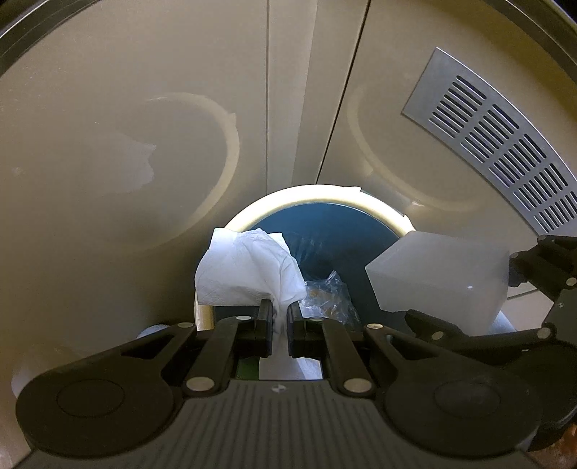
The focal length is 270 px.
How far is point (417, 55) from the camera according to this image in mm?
163

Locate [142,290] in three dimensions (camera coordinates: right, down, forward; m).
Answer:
(-0.136, 0.048, 0.238)

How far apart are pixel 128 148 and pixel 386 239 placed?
12.43 inches

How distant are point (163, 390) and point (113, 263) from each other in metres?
0.154

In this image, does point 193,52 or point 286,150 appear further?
point 286,150

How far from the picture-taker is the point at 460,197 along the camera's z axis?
9.92 inches

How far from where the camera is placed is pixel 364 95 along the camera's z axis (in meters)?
0.234

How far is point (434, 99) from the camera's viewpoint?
186mm

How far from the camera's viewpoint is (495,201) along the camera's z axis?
217 millimetres

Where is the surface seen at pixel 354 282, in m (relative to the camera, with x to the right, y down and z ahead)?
(0.133, 0.074, 0.475)

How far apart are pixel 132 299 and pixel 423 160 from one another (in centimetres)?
33.0

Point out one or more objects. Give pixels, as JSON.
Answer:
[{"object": "crumpled white tissue", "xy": [245, 269]}]

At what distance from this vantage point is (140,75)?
0.332ft

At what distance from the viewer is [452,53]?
0.139m

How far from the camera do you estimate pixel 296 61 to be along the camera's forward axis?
0.218 m

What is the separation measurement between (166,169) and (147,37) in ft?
0.316

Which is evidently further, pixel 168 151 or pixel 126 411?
pixel 168 151

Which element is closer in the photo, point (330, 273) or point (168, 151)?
point (168, 151)
